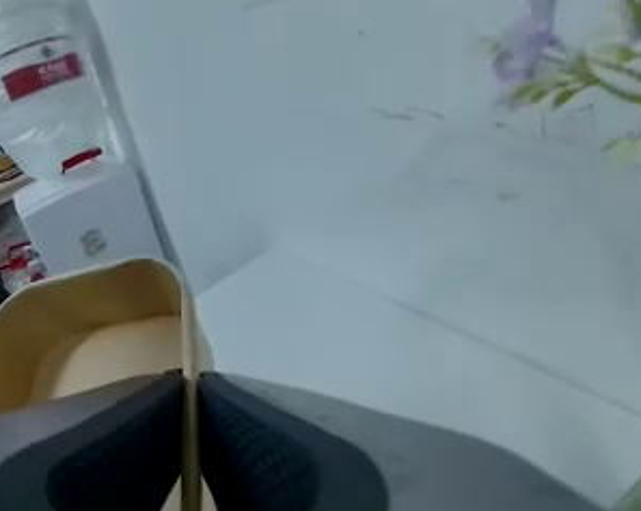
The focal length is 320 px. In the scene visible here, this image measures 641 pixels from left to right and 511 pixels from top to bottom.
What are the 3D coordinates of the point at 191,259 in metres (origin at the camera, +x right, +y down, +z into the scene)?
(-0.294, 0.015, 0.718)

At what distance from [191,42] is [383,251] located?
349 millimetres

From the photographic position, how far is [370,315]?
356 mm

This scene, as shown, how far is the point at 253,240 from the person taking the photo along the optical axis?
0.500 meters

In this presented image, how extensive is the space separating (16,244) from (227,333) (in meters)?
1.401

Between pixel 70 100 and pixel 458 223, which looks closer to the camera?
pixel 458 223

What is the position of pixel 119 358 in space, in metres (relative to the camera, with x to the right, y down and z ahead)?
(-0.090, 0.053, 0.133)

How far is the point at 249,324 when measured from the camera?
35.1cm

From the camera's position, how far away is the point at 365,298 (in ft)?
1.236

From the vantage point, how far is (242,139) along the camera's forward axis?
39.4 cm

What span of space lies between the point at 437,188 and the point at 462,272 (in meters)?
0.080

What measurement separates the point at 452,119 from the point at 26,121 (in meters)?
0.743

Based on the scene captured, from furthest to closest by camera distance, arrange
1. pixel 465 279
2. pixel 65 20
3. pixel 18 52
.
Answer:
pixel 65 20, pixel 18 52, pixel 465 279

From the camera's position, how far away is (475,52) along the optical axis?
0.205 metres

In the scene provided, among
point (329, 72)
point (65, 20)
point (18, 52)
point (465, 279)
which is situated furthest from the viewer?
point (65, 20)

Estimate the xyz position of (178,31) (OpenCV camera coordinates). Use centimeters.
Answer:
(-17.0, -30.5, 34.6)

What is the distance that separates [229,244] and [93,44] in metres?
0.558

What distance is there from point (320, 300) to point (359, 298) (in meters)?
0.042

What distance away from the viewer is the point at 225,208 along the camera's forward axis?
50.6 cm

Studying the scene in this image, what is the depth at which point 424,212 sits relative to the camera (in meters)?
0.301

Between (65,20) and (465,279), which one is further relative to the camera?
(65,20)

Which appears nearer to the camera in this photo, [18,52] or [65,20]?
[18,52]

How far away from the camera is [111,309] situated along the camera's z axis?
134 mm
